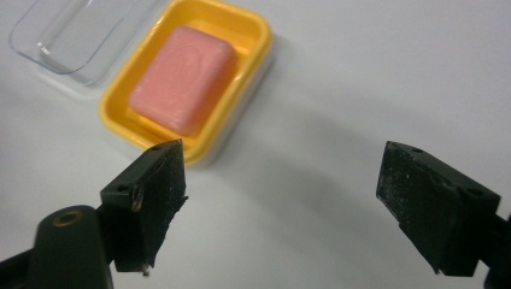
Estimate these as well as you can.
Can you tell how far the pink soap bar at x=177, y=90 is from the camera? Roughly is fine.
approximately 7 inches

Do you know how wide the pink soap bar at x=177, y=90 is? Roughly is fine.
approximately 2 inches

